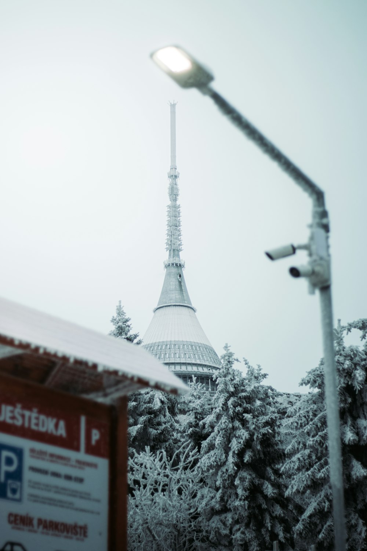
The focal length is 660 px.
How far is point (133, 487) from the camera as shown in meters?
21.7

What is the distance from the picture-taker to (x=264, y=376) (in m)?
27.4

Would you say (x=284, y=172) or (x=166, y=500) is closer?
(x=284, y=172)

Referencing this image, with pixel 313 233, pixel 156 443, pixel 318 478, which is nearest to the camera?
pixel 313 233

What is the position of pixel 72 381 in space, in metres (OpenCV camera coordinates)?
(-0.98, 0.94, 5.83)

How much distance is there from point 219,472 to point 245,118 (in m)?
18.3

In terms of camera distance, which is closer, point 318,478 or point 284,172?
point 284,172

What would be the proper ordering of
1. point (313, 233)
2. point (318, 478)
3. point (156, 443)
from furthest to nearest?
point (156, 443), point (318, 478), point (313, 233)

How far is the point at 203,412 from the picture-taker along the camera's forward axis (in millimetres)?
26156

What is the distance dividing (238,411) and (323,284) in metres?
18.0

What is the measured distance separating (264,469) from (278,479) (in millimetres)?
649

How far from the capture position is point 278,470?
22391 mm

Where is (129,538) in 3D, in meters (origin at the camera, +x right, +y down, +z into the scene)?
(-1.60, 7.78, 19.50)

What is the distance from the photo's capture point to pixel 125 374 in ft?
18.5

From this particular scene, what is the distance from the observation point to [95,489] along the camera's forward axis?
582 centimetres

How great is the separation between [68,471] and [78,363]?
1006 millimetres

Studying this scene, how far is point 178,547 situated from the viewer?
19.4 meters

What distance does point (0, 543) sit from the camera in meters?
5.10

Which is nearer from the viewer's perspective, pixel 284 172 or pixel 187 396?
pixel 284 172

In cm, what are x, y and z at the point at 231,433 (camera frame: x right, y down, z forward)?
(162, 534, 2230)

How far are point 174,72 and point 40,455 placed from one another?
3293 mm

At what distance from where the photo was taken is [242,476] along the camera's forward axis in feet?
69.9

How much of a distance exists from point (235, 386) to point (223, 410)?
3.29 ft
